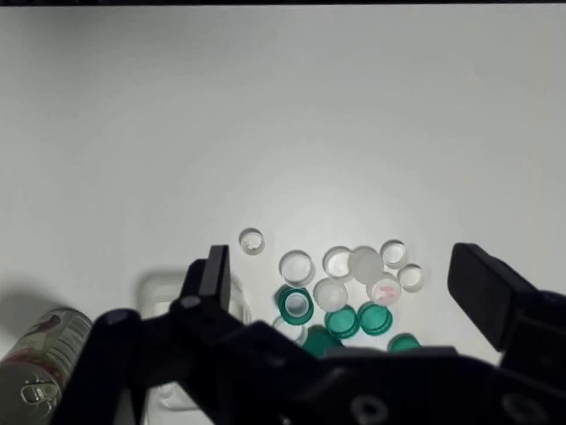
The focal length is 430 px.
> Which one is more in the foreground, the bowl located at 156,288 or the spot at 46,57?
Pretty sure it's the spot at 46,57.
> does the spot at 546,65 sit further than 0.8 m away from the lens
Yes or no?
no
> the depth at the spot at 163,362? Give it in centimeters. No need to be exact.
11 cm.
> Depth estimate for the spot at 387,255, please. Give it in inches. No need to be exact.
20 in from the camera.
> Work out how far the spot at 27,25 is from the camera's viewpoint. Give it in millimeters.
I'd say 402 mm.
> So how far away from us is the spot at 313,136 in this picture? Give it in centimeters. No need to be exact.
It's roughly 46 cm from the lens.
